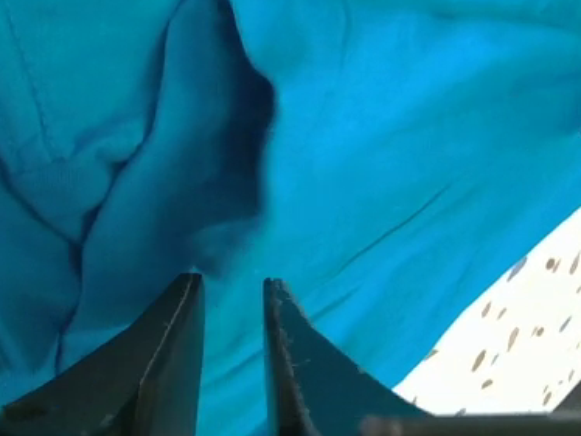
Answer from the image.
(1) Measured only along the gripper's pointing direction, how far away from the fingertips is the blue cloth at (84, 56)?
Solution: 1.6 centimetres
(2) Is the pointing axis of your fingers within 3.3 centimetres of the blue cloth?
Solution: nope
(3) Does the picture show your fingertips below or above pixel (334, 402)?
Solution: above
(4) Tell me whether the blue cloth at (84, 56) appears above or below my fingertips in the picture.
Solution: above
